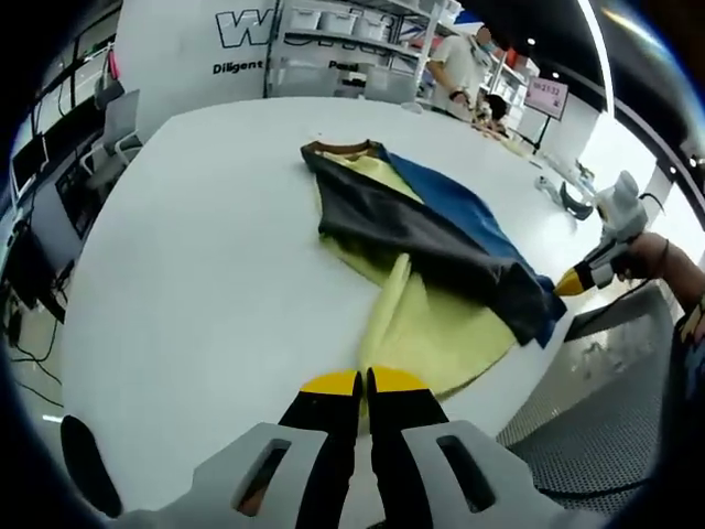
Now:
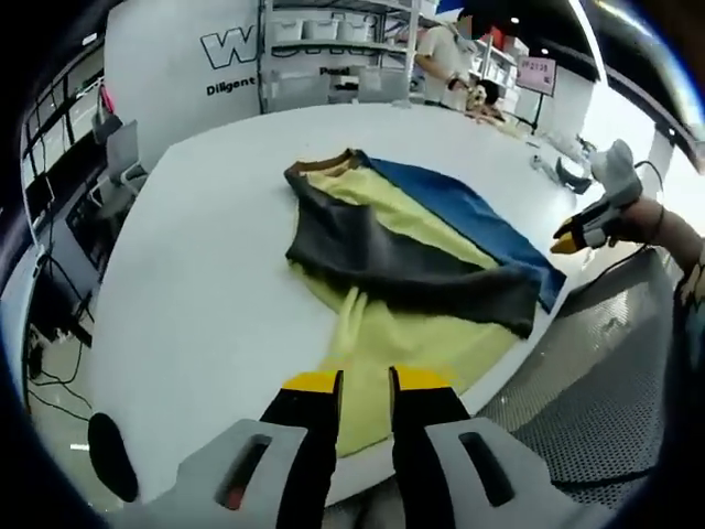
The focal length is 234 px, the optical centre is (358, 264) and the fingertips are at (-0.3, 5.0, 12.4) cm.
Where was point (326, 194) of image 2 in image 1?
[352, 171]
